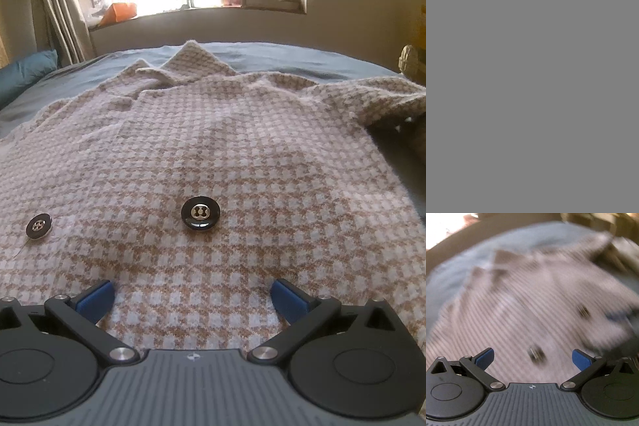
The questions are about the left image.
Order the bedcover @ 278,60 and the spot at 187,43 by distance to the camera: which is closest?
The spot at 187,43
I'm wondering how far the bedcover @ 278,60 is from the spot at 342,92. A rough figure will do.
294 mm
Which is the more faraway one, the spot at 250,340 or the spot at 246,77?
The spot at 246,77
